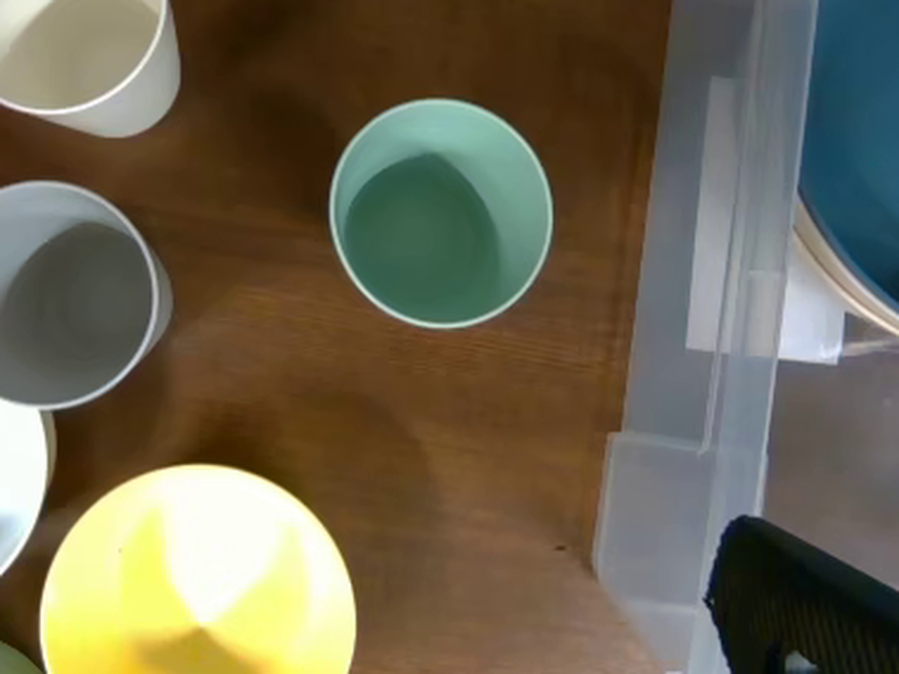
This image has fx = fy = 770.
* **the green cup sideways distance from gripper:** right 37 mm
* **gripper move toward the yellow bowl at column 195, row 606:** left 69 mm, then down 199 mm, then forward 170 mm
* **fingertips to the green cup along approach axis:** 253 mm
